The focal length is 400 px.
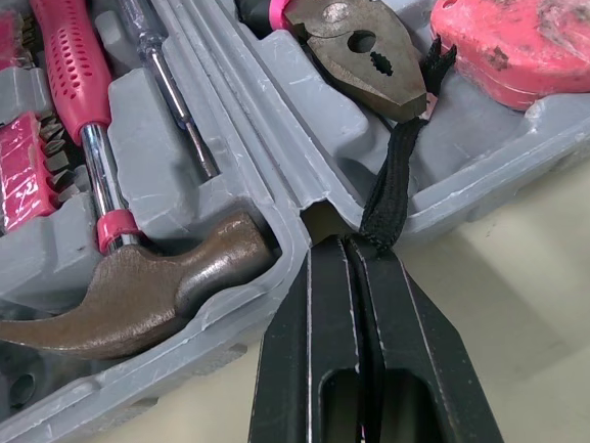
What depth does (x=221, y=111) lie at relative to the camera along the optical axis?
0.113 m

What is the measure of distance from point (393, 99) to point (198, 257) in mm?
64

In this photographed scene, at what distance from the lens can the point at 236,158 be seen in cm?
10.5

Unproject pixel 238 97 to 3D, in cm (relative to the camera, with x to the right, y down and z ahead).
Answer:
(-1.6, -3.6, 11.7)

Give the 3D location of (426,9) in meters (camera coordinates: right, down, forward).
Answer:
(0.041, -0.066, 0.123)

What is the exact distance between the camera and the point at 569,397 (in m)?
0.090

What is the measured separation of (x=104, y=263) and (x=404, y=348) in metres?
0.078

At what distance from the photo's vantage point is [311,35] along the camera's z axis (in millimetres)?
123

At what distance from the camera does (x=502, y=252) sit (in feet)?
0.349

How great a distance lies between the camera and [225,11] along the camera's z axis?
13.6 cm

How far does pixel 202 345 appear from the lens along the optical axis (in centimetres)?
8.8

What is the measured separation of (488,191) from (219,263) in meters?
0.062

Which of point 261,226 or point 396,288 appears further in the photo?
point 261,226

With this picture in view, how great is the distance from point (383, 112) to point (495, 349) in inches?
2.65

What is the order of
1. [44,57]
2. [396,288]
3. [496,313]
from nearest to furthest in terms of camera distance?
1. [396,288]
2. [496,313]
3. [44,57]

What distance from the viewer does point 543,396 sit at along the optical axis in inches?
3.61

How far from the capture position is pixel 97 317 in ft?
0.317

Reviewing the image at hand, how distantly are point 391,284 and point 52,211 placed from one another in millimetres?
101

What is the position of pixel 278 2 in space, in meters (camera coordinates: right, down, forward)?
(-0.005, -0.071, 0.131)

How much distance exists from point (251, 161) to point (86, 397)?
65 mm

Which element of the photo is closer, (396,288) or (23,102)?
(396,288)

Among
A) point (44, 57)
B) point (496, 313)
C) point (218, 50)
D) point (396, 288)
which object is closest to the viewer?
point (396, 288)

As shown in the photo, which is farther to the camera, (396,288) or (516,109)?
(516,109)
